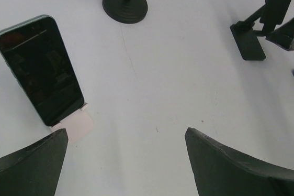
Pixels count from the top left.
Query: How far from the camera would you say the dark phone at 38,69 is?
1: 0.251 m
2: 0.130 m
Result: 1
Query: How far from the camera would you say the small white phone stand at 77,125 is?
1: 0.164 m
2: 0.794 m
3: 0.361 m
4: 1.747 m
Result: 3
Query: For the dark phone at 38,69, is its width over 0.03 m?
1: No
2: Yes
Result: 2
